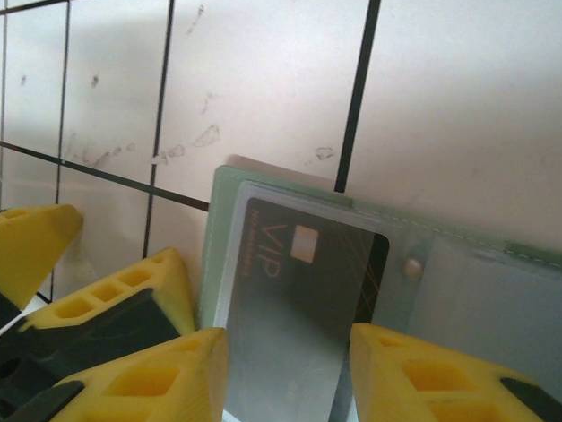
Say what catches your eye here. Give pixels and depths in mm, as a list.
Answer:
- holder [478, 282]: 96 mm

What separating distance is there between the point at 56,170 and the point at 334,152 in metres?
0.202

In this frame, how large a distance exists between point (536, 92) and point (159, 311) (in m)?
0.131

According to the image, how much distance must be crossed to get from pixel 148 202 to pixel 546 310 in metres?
0.163

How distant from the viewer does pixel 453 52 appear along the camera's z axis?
0.097 meters

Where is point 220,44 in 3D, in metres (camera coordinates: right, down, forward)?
(-0.025, -0.069, 0.146)

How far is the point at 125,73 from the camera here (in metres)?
0.184

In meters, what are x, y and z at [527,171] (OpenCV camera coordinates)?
(0.062, -0.010, 0.089)

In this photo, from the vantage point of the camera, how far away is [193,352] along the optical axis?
2.93 inches

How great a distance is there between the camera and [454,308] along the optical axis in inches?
3.90

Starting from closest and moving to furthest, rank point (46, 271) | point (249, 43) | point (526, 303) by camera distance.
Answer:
point (526, 303)
point (249, 43)
point (46, 271)

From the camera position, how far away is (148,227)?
0.586 feet

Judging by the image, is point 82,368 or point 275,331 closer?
point 82,368

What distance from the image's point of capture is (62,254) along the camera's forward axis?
210mm

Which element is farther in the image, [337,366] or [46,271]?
[46,271]

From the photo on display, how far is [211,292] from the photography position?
0.485 feet

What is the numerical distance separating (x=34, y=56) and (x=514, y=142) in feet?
0.954

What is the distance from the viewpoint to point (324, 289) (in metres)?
0.114
